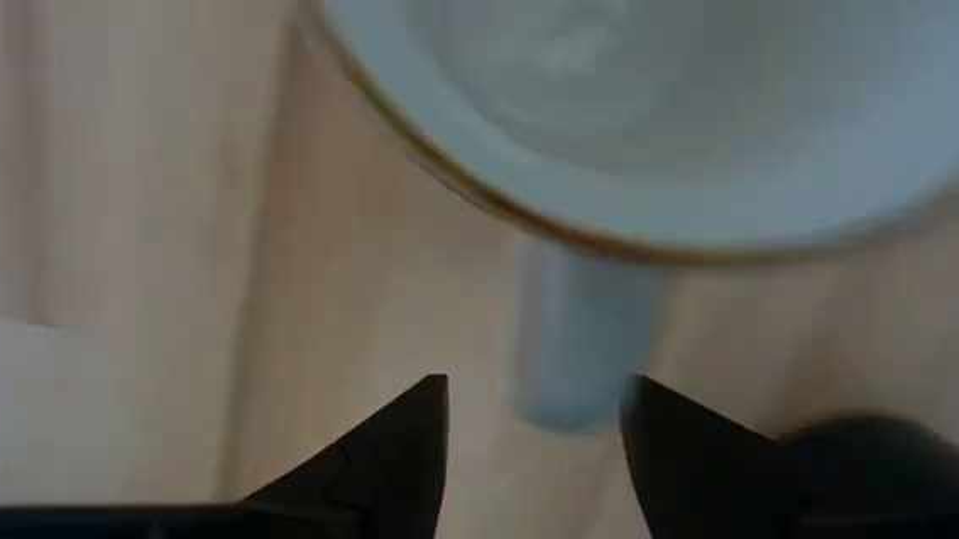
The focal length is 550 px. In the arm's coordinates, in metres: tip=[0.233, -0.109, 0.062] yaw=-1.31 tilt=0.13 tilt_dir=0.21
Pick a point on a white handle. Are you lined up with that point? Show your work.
White handle: at (586, 338)
Where the gripper would land: (520, 316)
Offset right in the picture ≈ 0.023 m
Offset up in the picture ≈ -0.008 m
Picture right, in the arm's axes = (cos(yaw), sin(yaw)) = (cos(-1.31), sin(-1.31)) = (0.258, -0.966)
Picture up, in the arm's axes = (-sin(yaw), cos(yaw)) = (0.966, 0.258)
Move = offset right × picture right + offset up × picture up = 0.023 × (0.258, -0.966) + (-0.008) × (0.966, 0.258) = (-0.002, -0.024) m
Goal = tip + move = (0.233, -0.109) + (-0.002, -0.024) = (0.231, -0.133) m
Length of the move = √((-0.002)² + (-0.024)²) = 0.024 m
Lined up (within 0.02 m)? 0.024 ≥ 0.02, so no
